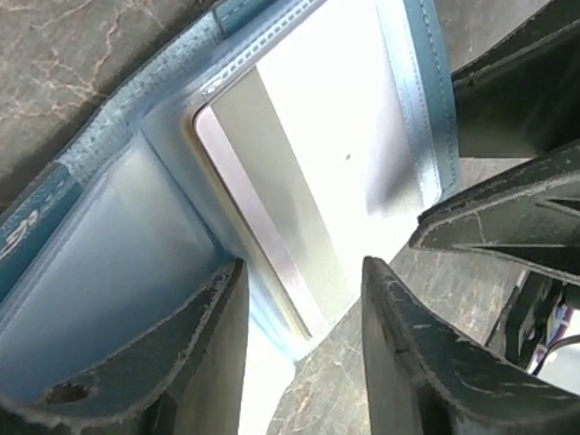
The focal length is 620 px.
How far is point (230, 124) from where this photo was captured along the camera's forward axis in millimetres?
121

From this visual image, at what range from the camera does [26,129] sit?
0.337 ft

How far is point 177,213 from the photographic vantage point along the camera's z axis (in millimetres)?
125

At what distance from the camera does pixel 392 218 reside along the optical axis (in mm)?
181

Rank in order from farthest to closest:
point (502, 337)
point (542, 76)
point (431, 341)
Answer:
point (502, 337)
point (542, 76)
point (431, 341)

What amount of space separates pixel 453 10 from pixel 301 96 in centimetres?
12.1

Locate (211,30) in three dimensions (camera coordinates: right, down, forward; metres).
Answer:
(-0.016, -0.038, 0.123)

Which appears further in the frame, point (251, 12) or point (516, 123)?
point (516, 123)

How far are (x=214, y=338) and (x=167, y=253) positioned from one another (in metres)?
0.034

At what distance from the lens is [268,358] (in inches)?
6.60

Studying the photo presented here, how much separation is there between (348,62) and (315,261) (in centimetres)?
5.1

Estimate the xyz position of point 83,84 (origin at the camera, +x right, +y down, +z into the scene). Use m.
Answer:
(-0.036, -0.024, 0.109)

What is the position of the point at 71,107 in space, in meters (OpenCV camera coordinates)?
(-0.038, -0.019, 0.108)

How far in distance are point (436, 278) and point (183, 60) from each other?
0.609 feet

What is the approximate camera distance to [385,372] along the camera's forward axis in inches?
3.80

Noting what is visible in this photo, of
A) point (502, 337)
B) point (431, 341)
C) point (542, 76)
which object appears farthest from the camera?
point (502, 337)

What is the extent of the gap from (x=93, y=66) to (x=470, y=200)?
3.87 inches

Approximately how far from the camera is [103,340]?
116 millimetres

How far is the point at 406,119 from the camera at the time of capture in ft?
0.552

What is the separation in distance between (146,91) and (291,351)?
8.7 centimetres

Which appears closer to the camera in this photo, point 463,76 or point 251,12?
point 251,12

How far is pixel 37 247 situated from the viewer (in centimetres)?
10.5

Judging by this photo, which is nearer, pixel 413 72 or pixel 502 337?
pixel 413 72
